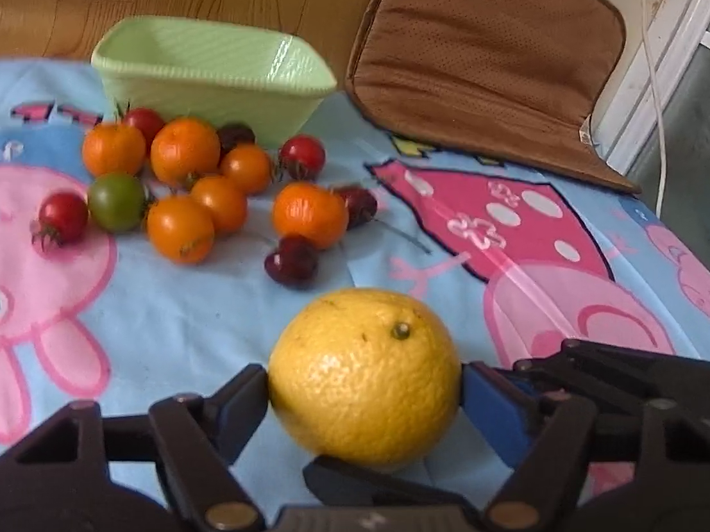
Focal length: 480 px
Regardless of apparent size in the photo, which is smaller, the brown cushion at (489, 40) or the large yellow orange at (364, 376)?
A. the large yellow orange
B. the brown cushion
A
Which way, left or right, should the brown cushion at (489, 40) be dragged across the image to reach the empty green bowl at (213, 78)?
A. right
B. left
B
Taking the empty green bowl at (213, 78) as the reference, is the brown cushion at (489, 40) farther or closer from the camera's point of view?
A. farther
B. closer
A
